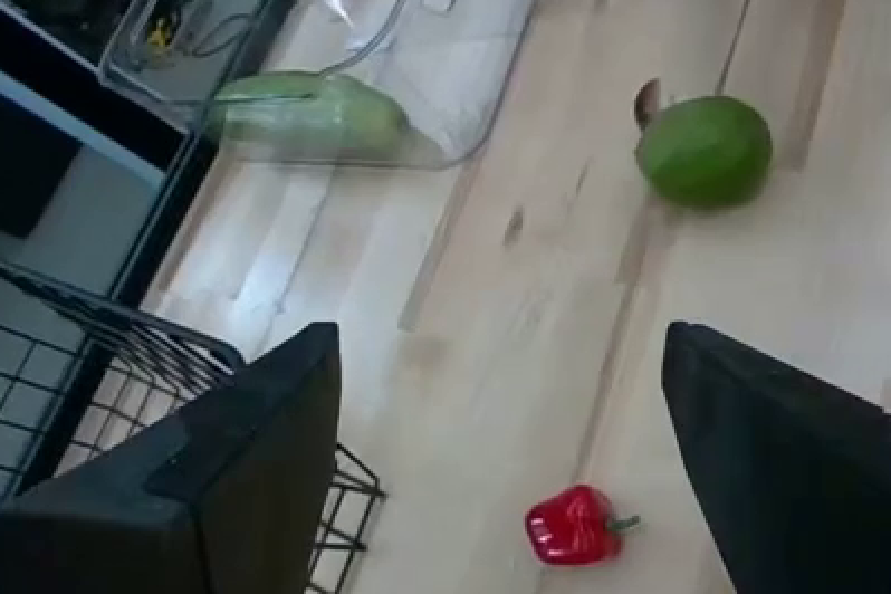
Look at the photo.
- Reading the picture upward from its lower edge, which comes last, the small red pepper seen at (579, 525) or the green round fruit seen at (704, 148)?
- the green round fruit
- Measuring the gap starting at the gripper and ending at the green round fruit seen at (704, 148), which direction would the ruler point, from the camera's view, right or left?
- right
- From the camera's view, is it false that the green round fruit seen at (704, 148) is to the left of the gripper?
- yes
